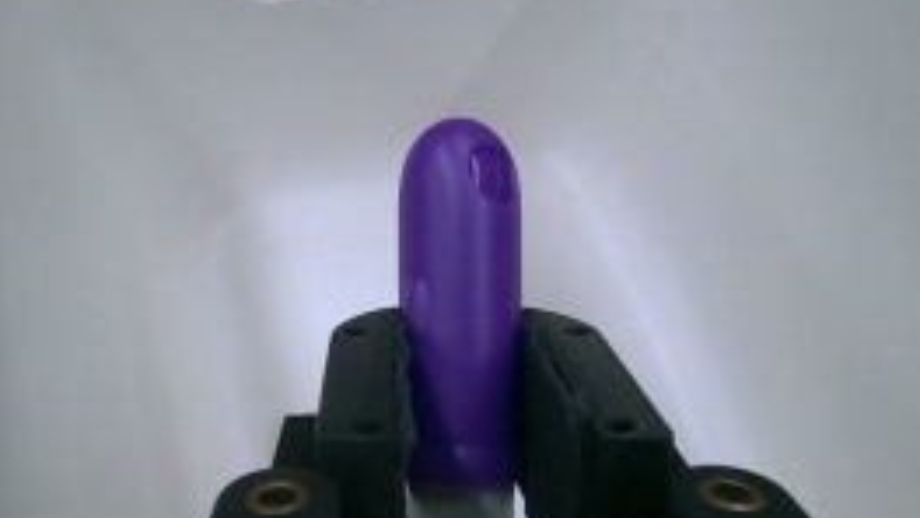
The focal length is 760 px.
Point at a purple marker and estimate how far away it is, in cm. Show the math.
Pixel: (456, 190)
Edges: (460, 120), (460, 488)
Span in pixels = 488 − 120 = 368 px
Real span ≈ 4.9 cm
Depth = focal length × real span ÷ span in pixels = 760 × 4.9 ÷ 368 = 10.1 cm
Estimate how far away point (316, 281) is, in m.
0.267
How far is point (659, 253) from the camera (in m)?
0.263
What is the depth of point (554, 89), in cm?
26.2
